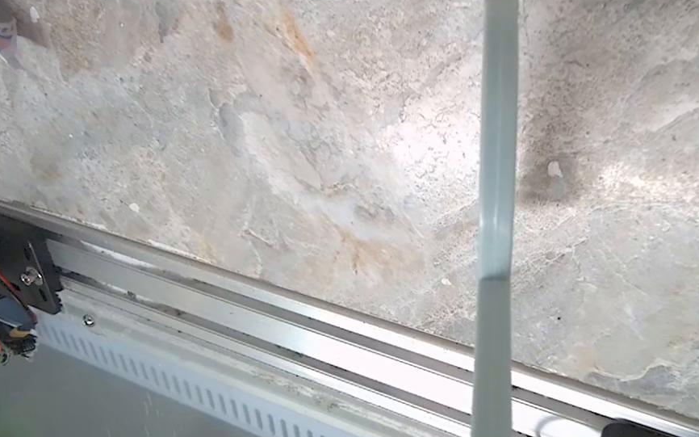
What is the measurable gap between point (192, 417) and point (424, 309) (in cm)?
25.1

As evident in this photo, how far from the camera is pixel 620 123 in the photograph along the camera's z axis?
0.625 feet

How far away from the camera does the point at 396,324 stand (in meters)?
0.303

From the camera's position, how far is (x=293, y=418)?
38.2cm

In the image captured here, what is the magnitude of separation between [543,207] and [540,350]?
0.241 ft

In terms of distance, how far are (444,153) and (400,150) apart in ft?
0.073

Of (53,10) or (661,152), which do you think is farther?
(53,10)

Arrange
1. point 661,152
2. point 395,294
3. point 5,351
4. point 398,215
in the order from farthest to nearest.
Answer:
point 5,351 > point 395,294 > point 398,215 > point 661,152

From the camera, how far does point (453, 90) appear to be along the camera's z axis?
0.226 metres

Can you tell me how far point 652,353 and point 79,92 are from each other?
13.60 inches

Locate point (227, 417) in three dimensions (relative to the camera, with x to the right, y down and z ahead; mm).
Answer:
(-84, 138, 427)

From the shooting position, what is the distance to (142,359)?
1.497 ft

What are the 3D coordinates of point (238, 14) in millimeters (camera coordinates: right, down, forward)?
(-48, -88, 275)

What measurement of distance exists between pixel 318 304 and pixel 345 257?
0.041 meters

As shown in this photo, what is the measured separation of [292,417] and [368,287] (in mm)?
130

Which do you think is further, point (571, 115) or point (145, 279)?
point (145, 279)

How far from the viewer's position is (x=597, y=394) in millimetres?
241

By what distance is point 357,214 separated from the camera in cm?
28.4

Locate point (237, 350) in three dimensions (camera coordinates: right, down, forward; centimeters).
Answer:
(-7.0, 8.4, 38.9)

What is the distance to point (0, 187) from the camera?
0.466 metres

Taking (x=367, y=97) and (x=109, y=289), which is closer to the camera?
(x=367, y=97)

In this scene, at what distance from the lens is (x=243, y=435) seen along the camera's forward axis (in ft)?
1.402

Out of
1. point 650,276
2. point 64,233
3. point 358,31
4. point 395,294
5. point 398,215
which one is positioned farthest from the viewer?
point 64,233
